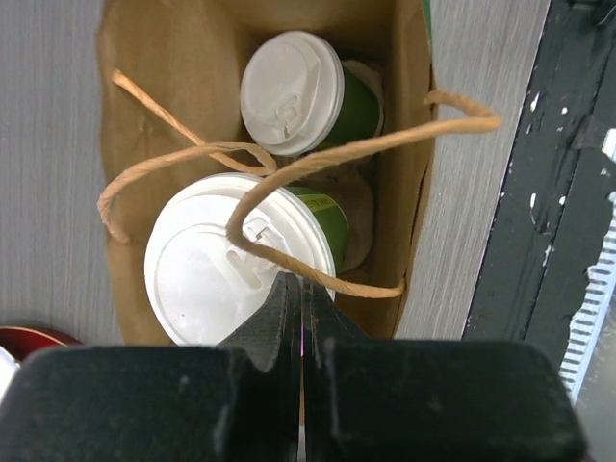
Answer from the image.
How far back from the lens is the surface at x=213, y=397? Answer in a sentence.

I'd say 3.1 cm.

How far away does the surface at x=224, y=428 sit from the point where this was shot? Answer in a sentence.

Its depth is about 3.0 cm.

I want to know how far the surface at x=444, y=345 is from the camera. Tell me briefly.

Estimated at 3.5 cm.

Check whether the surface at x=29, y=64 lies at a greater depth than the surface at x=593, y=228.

yes

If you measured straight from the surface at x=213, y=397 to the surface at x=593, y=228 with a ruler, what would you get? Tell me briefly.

Approximately 44.5 cm.

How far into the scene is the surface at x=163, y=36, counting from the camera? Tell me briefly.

Somewhere near 19.6 cm.

